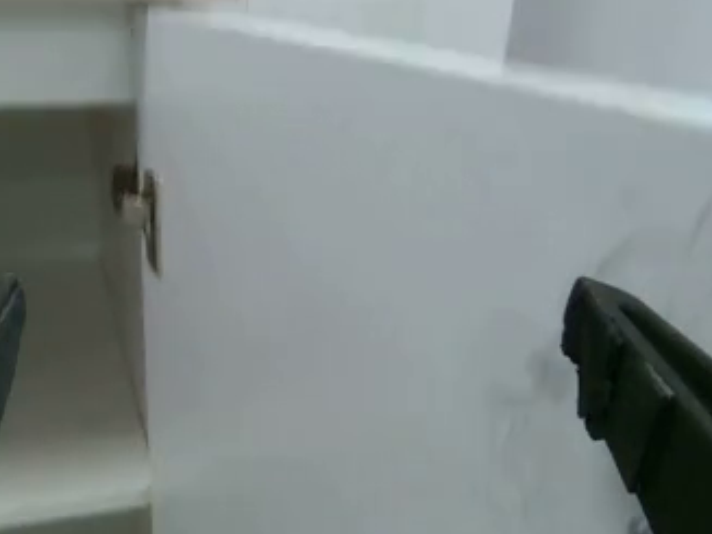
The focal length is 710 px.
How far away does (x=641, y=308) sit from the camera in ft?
0.372

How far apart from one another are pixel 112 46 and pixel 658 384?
336 millimetres

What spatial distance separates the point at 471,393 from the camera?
0.175 m

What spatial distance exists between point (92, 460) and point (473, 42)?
0.818 m

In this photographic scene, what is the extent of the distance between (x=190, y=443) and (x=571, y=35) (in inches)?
29.51

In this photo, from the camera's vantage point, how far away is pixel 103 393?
1.916 ft

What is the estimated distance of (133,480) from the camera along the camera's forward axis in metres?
0.498

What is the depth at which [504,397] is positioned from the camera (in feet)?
0.540

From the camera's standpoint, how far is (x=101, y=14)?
1.144ft

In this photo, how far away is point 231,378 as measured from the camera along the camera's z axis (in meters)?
0.317

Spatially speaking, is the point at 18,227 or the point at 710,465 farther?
the point at 18,227

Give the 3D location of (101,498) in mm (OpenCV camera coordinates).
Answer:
(-185, 169, 487)

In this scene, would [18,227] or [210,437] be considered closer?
[210,437]

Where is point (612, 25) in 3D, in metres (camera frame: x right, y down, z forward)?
(0.285, -0.272, 0.875)

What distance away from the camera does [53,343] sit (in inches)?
25.44

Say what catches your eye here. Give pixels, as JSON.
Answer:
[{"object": "open door", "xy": [427, 360]}]

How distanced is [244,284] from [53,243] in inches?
24.68

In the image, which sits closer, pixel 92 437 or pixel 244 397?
pixel 244 397
